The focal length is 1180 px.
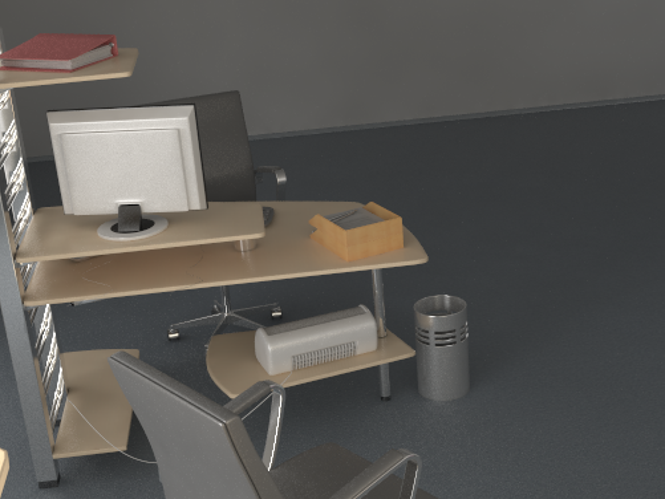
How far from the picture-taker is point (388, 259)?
4.10m

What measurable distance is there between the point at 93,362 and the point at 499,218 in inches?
104

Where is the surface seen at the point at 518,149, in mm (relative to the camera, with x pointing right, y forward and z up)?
(1233, 7814, 663)

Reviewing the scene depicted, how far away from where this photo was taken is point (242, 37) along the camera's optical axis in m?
8.32

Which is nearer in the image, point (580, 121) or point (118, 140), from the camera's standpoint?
point (118, 140)

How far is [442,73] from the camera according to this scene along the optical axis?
854 cm

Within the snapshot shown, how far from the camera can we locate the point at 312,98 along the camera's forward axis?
8.52 m

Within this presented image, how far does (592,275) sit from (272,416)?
2877mm

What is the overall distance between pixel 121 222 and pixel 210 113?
4.33 feet

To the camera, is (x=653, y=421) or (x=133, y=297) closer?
(x=653, y=421)

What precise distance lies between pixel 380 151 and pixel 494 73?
3.91 ft

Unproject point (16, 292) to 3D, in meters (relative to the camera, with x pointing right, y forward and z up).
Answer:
(-1.06, 3.99, -0.15)

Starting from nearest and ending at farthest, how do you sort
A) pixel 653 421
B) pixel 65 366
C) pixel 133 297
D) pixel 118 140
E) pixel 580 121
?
1. pixel 118 140
2. pixel 653 421
3. pixel 65 366
4. pixel 133 297
5. pixel 580 121

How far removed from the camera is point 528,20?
8.47 metres

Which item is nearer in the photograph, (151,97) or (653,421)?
(653,421)

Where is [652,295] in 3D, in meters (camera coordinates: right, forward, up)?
(1.48, 5.43, -0.21)

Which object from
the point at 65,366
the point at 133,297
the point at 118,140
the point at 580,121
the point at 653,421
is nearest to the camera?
the point at 118,140

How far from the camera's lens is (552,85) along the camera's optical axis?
865 cm

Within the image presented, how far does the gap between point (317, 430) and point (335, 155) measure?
376 centimetres

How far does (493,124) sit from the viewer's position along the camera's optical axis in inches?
333

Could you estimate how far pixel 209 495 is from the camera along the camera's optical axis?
278 cm

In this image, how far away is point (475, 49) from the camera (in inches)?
335

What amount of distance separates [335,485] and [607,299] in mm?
2674
